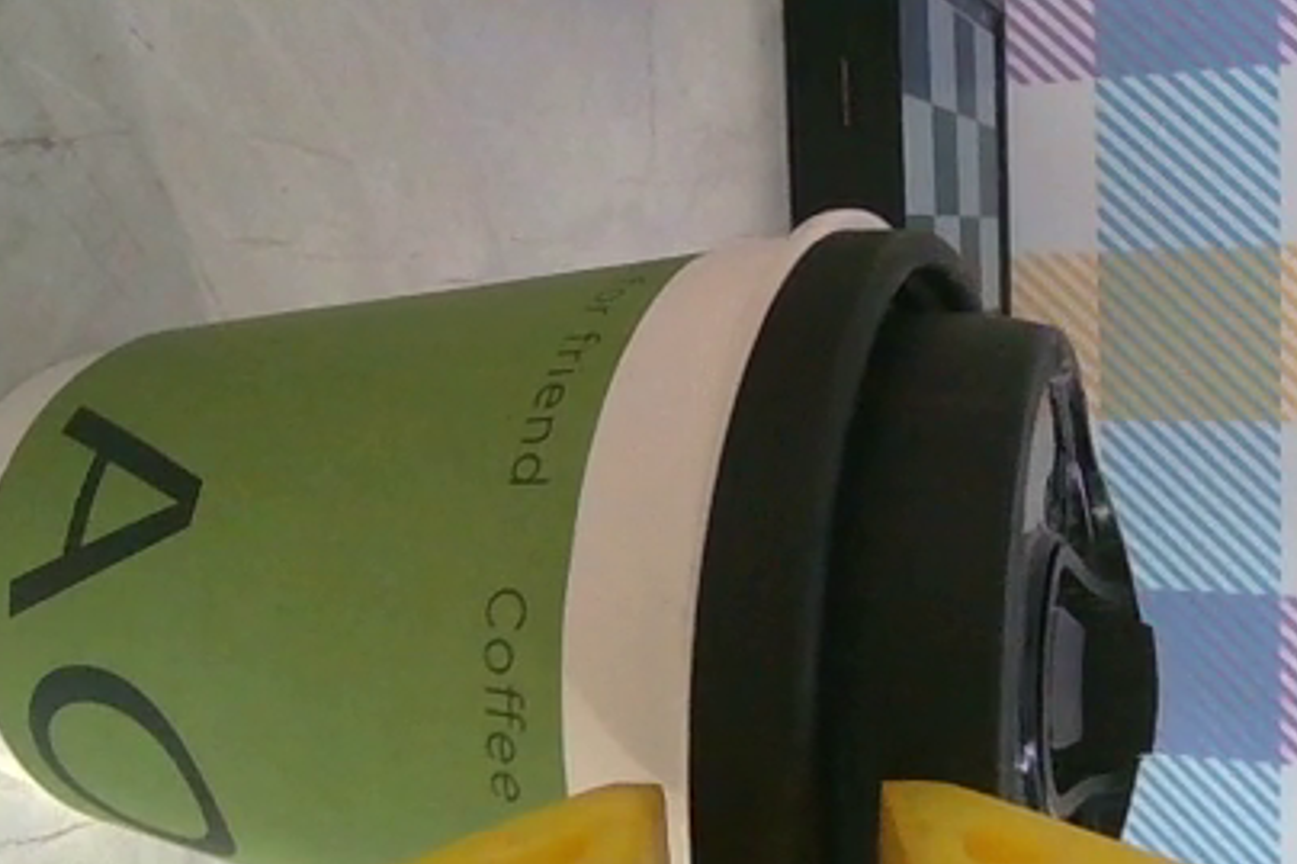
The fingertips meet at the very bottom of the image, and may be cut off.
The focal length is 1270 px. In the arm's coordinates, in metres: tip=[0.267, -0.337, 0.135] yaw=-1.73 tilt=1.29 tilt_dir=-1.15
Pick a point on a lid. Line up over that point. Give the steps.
Lid: pixel (919, 602)
Spot straight below the gripper: (772, 850)
Offset right in the image ≈ 0.006 m
Offset up in the image ≈ 0.017 m
Image right, in the arm's axes = (cos(yaw), sin(yaw)) = (cos(-1.73), sin(-1.73)) = (-0.159, -0.987)
Image up, in the arm's axes = (-sin(yaw), cos(yaw)) = (0.987, -0.159)
Move = offset right × image right + offset up × image up = 0.006 × (-0.159, -0.987) + 0.017 × (0.987, -0.159) = (0.016, -0.009) m
New position = tip + move = (0.267, -0.337) + (0.016, -0.009) = (0.283, -0.346) m
Length of the move = √(0.016² + (-0.009)²) = 0.018 m
Lined up already (within 0.02 m)? 0.018 < 0.02, so yes
